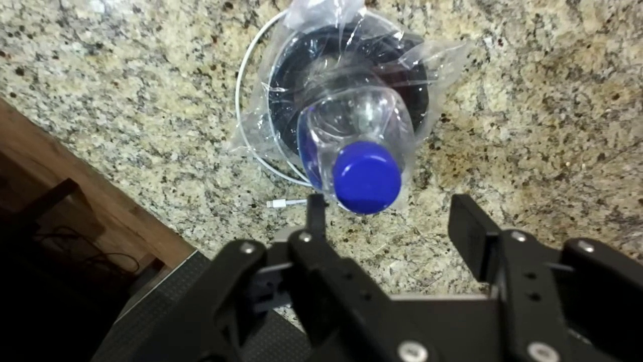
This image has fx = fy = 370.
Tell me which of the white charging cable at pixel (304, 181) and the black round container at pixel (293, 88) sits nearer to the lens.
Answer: black round container
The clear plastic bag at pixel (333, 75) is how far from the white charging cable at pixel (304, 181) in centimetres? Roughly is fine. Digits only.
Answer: 12
